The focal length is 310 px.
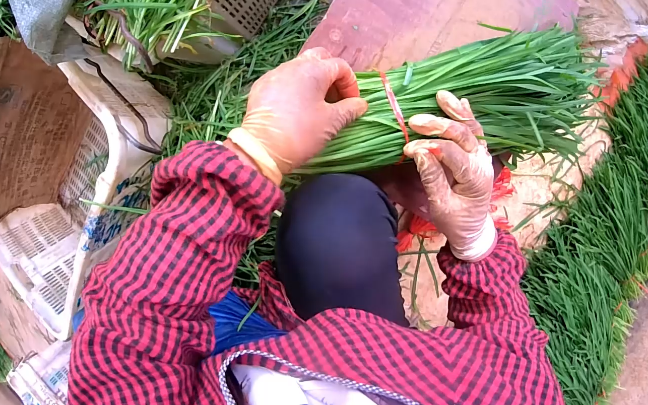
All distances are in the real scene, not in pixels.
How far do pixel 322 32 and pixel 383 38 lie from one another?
0.269 feet

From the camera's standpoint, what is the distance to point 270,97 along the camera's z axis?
0.242 metres

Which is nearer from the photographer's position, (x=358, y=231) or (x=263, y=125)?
(x=263, y=125)

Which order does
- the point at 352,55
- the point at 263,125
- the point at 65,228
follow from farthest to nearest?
the point at 65,228, the point at 352,55, the point at 263,125

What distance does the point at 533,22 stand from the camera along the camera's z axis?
316 mm

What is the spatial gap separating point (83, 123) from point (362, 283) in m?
0.953

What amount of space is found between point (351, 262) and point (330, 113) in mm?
133

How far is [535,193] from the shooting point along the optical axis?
2.248 ft

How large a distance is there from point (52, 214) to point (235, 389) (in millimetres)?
1030

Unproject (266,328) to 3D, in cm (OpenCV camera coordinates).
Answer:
(-7.3, 16.3, 36.9)

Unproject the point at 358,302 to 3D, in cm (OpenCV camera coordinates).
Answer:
(3.3, 9.9, 29.3)

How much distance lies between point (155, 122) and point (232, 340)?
419mm

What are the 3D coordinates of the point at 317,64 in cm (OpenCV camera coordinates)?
(-0.6, -11.5, 24.0)

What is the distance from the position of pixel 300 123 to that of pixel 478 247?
0.222m

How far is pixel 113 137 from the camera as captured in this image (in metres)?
0.371

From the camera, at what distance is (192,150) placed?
20.9 cm

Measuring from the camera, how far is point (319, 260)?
276 mm

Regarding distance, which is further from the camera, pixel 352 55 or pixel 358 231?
pixel 352 55

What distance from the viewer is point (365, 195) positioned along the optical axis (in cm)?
29.5

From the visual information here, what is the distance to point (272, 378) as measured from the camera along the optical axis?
22.2 centimetres

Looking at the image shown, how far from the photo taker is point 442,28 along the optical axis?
34.2cm

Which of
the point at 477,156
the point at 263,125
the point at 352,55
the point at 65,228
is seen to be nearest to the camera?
the point at 263,125

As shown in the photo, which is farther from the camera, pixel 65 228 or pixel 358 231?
pixel 65 228
